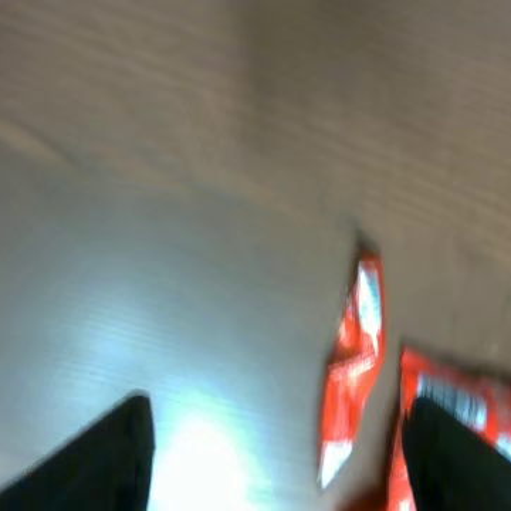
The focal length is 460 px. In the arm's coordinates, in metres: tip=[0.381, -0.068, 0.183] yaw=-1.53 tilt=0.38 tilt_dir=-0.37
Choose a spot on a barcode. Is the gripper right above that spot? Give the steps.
Barcode: at (464, 405)
Going straight down, the gripper lands at: (224, 278)
Gap right in the image ≈ 0.146 m
Gap up in the image ≈ -0.078 m
Image right, in the arm's axes = (cos(yaw), sin(yaw)) = (cos(-1.53), sin(-1.53)) = (0.041, -0.999)
Image up, in the arm's axes = (-sin(yaw), cos(yaw)) = (0.999, 0.041)
Move = gap right · image right + gap up · image up = 0.146 · (0.041, -0.999) + (-0.078) · (0.999, 0.041) = (-0.072, -0.149) m
New position = tip + move = (0.381, -0.068) + (-0.072, -0.149) = (0.309, -0.217) m
Length of the move = √((-0.072)² + (-0.149)²) = 0.165 m
Lined up (within 0.02 m)? 0.165 ≥ 0.02, so no
